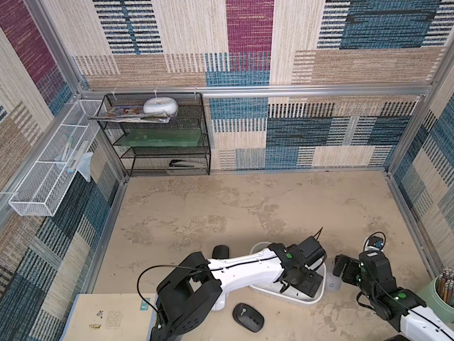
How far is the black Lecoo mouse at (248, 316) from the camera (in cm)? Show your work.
Endpoints: (232, 308), (263, 325)
Real size ≈ 10.2 cm
Apparent size = √((263 − 232)² + (325 − 308)²) = 35 px
Focal length ≈ 280 px
Depth = focal length × real size ÷ apparent size = 280 × 10.2 ÷ 35 = 81.6 cm
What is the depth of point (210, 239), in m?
1.03
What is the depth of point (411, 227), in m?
1.08
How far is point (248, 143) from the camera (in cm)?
115.7
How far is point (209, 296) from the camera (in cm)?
47.3
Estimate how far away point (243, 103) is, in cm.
101.9
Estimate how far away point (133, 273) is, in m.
0.94
